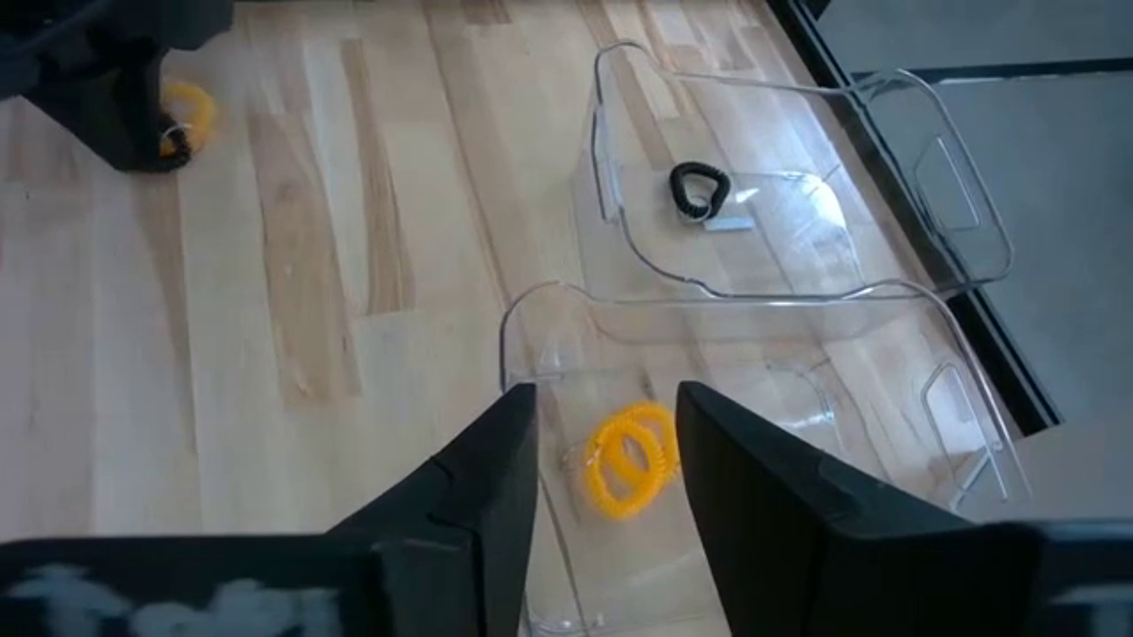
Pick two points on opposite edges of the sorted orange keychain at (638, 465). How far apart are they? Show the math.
Physical size ≈ 5.2 cm
Edge pixels: (598, 425), (662, 489)
Size in the image = √((662 - 598)² + (489 - 425)²) = 91 px
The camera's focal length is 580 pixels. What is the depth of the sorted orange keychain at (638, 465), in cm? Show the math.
Distance from the camera = focal length × physical size / size in the image = 580 × 5.2 / 91 = 33.1 cm
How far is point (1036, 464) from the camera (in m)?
0.33
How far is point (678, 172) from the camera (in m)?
0.45
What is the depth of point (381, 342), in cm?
35.1
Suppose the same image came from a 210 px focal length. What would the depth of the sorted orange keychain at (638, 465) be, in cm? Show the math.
Distance from the camera = focal length × physical size / size in the image = 210 × 5.2 / 91 = 12.0 cm
